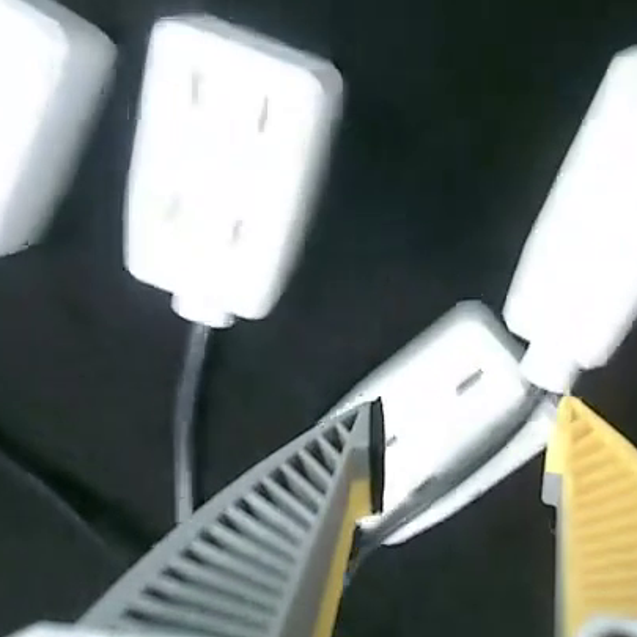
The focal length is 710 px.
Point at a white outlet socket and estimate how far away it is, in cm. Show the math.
Location: (450, 387)
Edges: (395, 355), (466, 447)
Size in pixels = √((466 - 395)² + (447 - 355)²) = 116 px
True size ≈ 2.6 cm
Depth = focal length · true size / size in pixels = 710 · 2.6 / 116 = 15.9 cm
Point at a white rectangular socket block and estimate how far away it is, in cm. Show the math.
Location: (239, 109)
Edges: (180, 314), (256, 34)
Size in pixels = √((256 - 180)² + (314 - 34)²) = 290 px
True size ≈ 5.8 cm
Depth = focal length · true size / size in pixels = 710 · 5.8 / 290 = 14.2 cm
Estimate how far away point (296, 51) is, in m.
0.141
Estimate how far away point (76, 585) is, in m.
0.187
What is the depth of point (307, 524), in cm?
9.7
